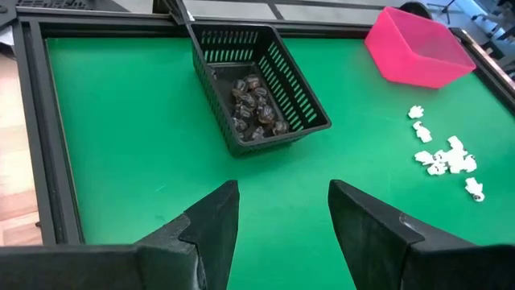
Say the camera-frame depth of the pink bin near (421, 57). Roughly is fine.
Around 41 centimetres.

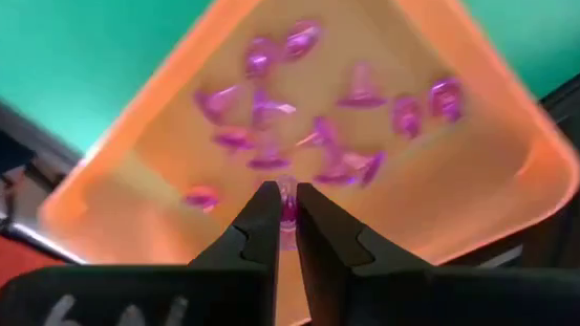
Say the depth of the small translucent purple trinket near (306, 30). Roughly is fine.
Around 16 centimetres.

